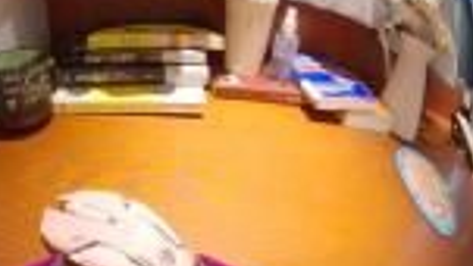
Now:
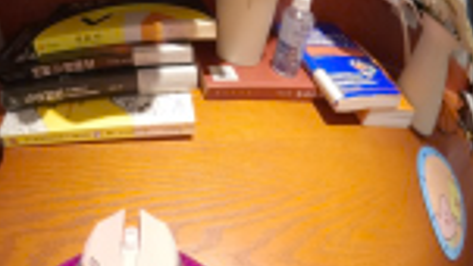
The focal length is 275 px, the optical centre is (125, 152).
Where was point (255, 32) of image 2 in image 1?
[253, 50]
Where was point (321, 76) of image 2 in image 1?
[305, 85]
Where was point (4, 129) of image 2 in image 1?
[57, 97]
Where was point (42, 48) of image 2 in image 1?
[94, 43]
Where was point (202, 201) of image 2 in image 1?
[209, 154]
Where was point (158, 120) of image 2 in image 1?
[178, 100]
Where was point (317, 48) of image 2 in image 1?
[305, 68]
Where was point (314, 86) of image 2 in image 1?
[300, 92]
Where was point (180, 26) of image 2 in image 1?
[197, 38]
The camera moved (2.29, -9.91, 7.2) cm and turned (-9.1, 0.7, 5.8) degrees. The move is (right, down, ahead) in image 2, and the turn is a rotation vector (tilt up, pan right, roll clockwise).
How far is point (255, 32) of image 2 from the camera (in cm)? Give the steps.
Same point in image 1: (253, 50)
Lens distortion: too large to triangulate
Depth ~ 28.5 cm
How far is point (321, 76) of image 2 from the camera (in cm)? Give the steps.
Same point in image 1: (305, 85)
Lens distortion: too large to triangulate
Depth ~ 27.6 cm
